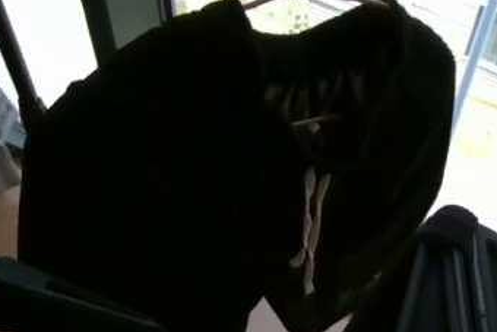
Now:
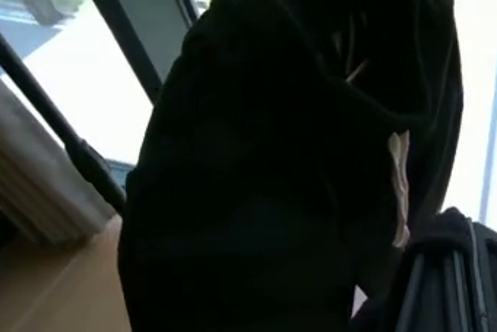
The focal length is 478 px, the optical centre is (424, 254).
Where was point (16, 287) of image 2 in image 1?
out of view
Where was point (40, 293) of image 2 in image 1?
out of view
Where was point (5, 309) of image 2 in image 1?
out of view
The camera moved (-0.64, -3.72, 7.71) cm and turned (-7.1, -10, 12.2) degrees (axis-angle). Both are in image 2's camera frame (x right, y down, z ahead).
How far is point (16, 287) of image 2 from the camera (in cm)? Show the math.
Match in image 1: out of view, so can't triangulate
Depth ≈ 134.5 cm
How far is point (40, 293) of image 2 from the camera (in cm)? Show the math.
Match in image 1: out of view, so can't triangulate
Depth ≈ 133.6 cm
